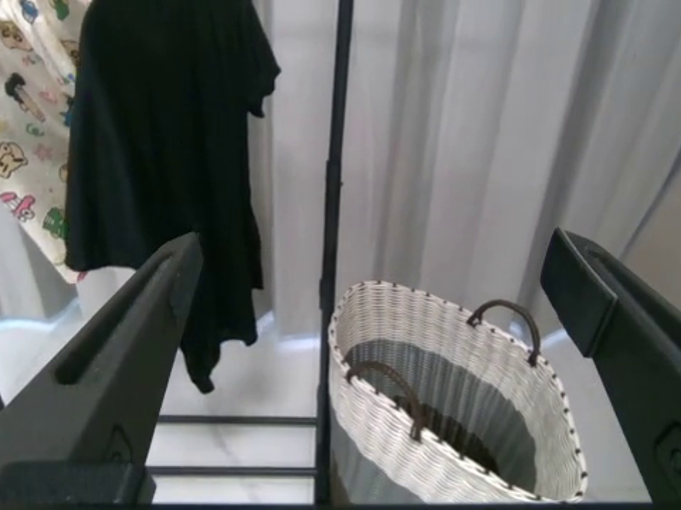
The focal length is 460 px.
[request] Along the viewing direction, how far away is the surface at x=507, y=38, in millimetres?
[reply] approx. 1031 mm
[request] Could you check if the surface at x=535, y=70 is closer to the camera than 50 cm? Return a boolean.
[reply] false
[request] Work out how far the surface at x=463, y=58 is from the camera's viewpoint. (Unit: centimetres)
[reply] approx. 104.5 cm
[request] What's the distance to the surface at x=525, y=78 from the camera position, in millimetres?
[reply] approx. 1077 mm
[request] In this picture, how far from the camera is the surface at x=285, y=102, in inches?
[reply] approx. 42.6 in
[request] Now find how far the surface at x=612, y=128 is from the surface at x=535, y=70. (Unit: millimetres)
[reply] approx. 290 mm
